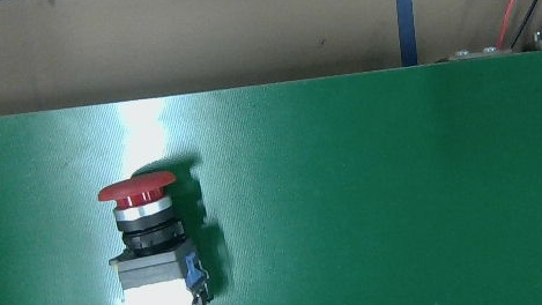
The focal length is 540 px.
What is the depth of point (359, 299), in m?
0.293
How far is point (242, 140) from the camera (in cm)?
28.9
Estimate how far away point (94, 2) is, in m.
0.359
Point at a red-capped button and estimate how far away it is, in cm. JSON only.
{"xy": [140, 190], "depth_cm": 27.6}
